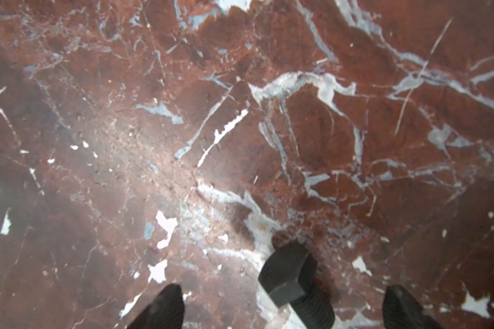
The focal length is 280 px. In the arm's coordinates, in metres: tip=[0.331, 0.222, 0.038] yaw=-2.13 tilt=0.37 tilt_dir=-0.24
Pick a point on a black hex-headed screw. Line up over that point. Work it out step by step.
Black hex-headed screw: pixel (285, 278)
Going straight down, the gripper lands at: (285, 282)
Offset right in the picture ≈ 0.000 m
Offset up in the picture ≈ 0.000 m
Picture right, in the arm's axes = (cos(yaw), sin(yaw)) = (cos(-2.13), sin(-2.13)) = (-0.531, -0.848)
Picture up, in the arm's axes = (-sin(yaw), cos(yaw)) = (0.848, -0.531)
Move = offset right × picture right + offset up × picture up = 0.000 × (-0.531, -0.848) + 0.000 × (0.848, -0.531) = (0.000, 0.000) m
New position = tip + move = (0.331, 0.222) + (0.000, 0.000) = (0.331, 0.222) m
Distance to move = √(0.000² + 0.000²) = 0.000 m
Lined up before the move (within 0.02 m)? 0.000 < 0.02, so yes
